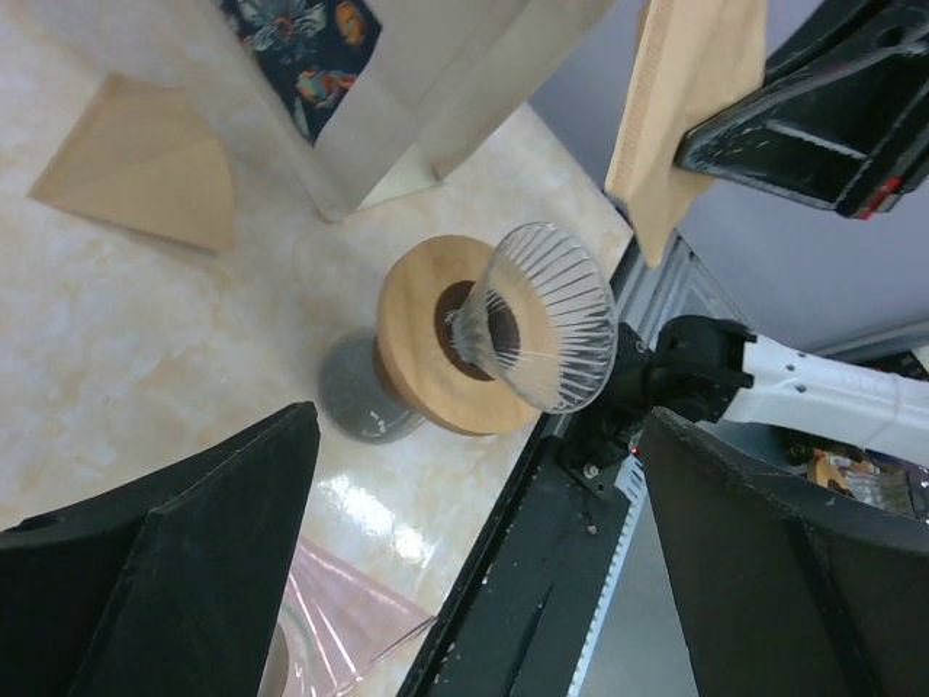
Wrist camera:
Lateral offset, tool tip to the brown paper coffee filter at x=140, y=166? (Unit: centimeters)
From here, 21.9 centimeters to the left.
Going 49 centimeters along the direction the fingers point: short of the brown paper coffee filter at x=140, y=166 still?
no
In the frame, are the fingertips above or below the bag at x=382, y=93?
In the frame, the fingertips are below the bag at x=382, y=93.
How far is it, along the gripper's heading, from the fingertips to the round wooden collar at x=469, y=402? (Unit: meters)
Close to 0.097 meters.
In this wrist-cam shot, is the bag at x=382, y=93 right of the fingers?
no
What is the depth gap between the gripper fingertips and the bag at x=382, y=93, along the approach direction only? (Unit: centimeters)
29.6 centimeters along the approach axis.
